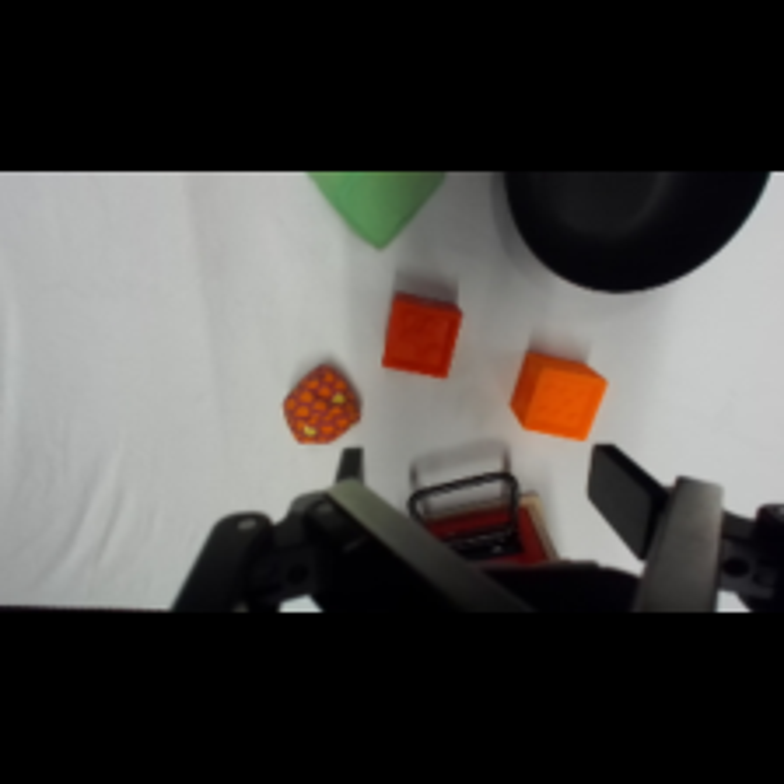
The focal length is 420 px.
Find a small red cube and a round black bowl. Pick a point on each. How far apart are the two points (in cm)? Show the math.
Small red cube: at (421, 334), depth ≈ 34.3 cm
Round black bowl: at (617, 232), depth ≈ 35.0 cm
Offset in the image plane ≈ 18.4 cm
Depth offset = 35.0 - 34.3 = 0.7 cm
Straight-line distance = sqrt(offset in the image plane^2 + depth offset^2) = sqrt(18.4^2 + 0.7^2) = 18.4 cm
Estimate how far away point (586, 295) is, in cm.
37.5
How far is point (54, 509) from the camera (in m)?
0.478
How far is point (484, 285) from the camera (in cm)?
37.5
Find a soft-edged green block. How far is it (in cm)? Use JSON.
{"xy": [376, 204], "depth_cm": 33.0}
